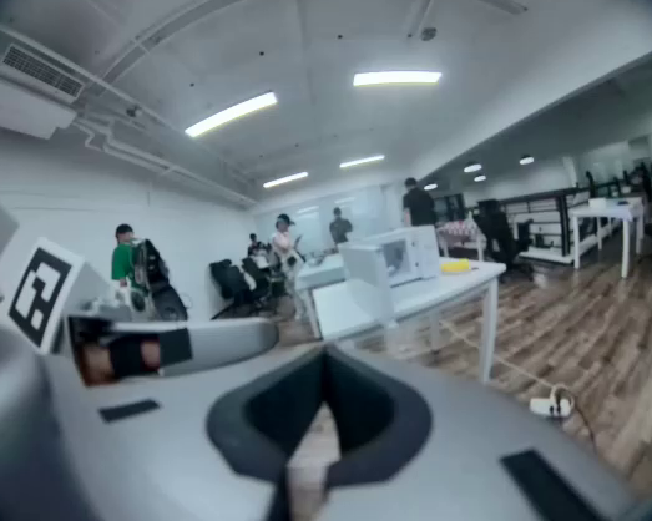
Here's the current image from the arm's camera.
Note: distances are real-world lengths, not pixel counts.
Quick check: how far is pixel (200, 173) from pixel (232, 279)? 2.48 m
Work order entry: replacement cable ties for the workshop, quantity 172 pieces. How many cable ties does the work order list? The work order lists 172 pieces.
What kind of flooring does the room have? Wood-look plank flooring
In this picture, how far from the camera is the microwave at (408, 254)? 0.87 m
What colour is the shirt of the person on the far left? Green
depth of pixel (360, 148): 5.54 m
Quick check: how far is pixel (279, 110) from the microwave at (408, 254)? 4.03 m
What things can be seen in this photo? People, tables, chairs, a microwave, ceiling lights, a power strip, a black-and-white marker and gripper parts
